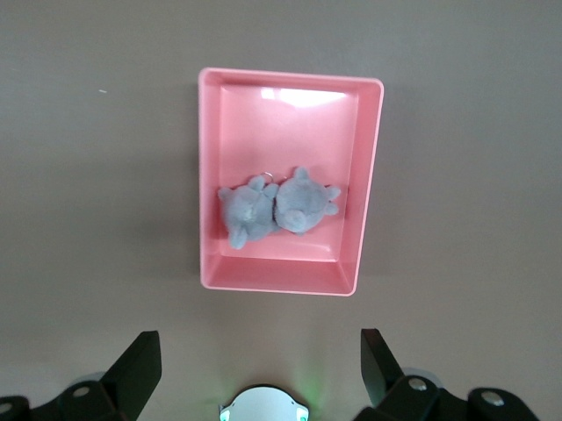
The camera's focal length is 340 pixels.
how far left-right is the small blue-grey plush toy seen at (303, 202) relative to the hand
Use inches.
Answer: Right: 1.8 inches.
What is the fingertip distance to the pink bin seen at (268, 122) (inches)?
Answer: Approximately 17.2 inches.
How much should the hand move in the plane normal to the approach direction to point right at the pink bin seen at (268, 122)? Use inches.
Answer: Left: 0.4 inches and up: 6.2 inches.
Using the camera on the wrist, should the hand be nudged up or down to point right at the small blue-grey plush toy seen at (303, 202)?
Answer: Up.
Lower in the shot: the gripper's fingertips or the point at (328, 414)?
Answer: The point at (328, 414).
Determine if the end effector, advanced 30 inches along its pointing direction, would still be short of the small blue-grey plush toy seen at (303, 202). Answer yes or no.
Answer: No.
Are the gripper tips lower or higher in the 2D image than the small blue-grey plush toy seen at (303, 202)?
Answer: Lower.
